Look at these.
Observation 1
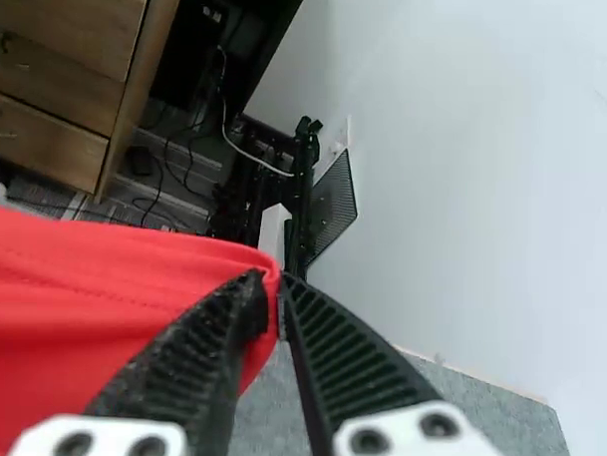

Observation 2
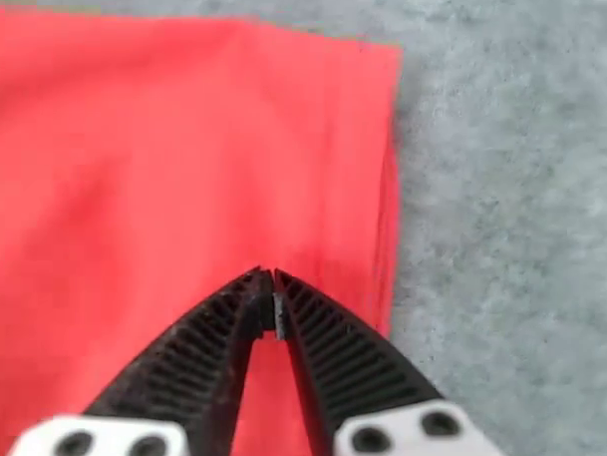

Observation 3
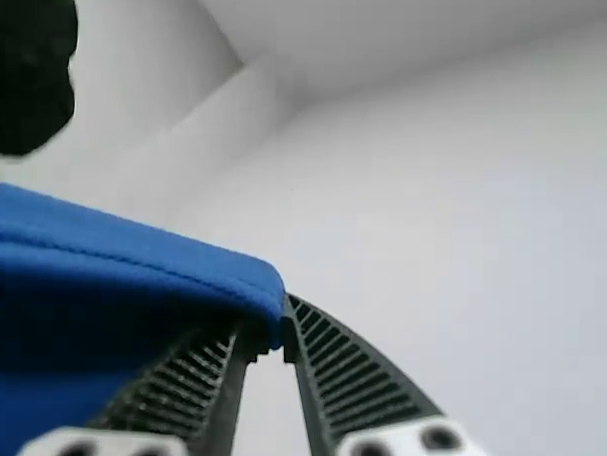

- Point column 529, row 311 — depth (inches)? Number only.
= 15.0
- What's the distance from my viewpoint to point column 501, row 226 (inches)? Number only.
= 18.4
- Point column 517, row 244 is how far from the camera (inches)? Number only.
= 17.3
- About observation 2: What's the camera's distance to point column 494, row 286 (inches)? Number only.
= 6.9
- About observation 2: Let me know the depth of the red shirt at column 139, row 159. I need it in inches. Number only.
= 6.0
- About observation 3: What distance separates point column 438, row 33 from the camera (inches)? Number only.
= 31.2
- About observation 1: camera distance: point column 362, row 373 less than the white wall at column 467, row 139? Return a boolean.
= True
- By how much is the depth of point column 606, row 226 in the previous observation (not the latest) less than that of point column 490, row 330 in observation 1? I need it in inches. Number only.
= 16.2
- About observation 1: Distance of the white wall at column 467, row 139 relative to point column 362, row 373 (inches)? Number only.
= 27.8
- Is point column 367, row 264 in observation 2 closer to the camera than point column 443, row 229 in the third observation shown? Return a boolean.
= True
